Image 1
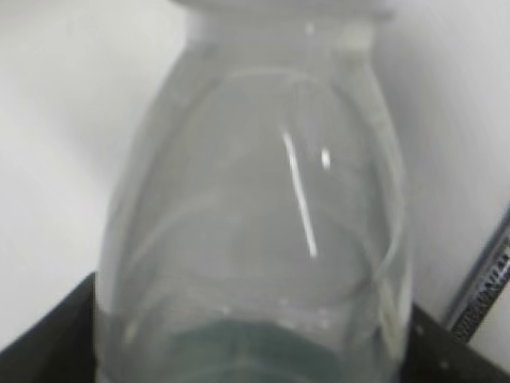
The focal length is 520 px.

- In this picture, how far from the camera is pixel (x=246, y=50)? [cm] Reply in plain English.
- Approximately 18.3 cm.
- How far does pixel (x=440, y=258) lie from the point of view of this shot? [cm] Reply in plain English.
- Maybe 20.1 cm.
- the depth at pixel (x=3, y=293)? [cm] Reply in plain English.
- Looks like 20.8 cm.
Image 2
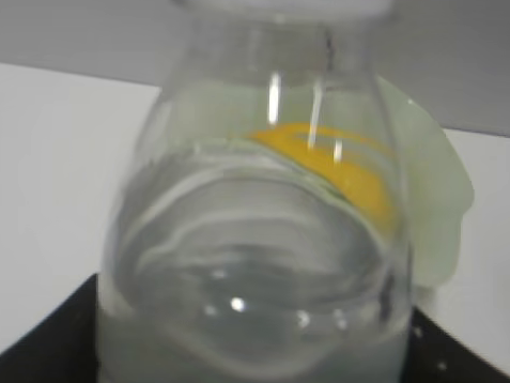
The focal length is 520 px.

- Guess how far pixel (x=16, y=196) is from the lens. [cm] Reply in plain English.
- Estimated at 34.1 cm.
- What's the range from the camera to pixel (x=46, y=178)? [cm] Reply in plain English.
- 35.4 cm or so.
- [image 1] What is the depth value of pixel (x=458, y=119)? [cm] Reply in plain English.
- 18.3 cm, roughly.
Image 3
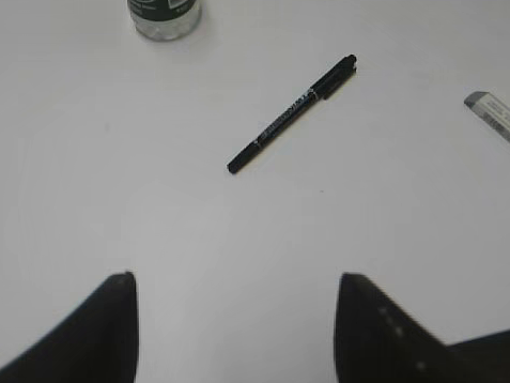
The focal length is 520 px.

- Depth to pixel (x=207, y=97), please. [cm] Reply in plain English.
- About 40.5 cm.
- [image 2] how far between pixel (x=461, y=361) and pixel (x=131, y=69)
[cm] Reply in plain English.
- Estimated: 38.8 cm.
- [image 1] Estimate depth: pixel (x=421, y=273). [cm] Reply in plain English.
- The depth is 20.3 cm.
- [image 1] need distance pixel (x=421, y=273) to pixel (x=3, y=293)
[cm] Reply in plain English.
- The distance is about 16.3 cm.
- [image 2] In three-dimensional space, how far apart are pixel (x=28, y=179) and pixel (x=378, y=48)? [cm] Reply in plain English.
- Around 26.3 cm, point to point.
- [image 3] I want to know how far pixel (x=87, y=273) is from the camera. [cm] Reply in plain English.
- Roughly 34.2 cm.
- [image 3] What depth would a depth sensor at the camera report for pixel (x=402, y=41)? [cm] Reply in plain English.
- It's about 43.1 cm away.
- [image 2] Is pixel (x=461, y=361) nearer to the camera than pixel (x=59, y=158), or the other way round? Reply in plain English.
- pixel (x=461, y=361)
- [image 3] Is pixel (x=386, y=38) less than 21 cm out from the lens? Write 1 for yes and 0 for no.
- 0
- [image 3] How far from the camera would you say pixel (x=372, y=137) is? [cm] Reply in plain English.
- It's 39.1 cm away.
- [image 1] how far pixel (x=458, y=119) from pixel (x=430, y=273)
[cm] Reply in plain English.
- Straight line: 5.9 cm.
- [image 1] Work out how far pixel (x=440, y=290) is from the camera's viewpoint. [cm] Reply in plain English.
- Close to 20.5 cm.
